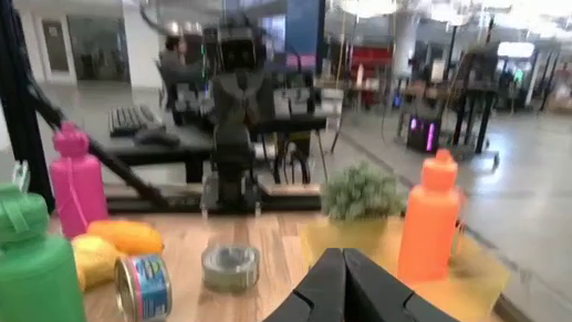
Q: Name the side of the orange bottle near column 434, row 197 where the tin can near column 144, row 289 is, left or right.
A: left
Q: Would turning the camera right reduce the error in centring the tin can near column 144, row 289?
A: no
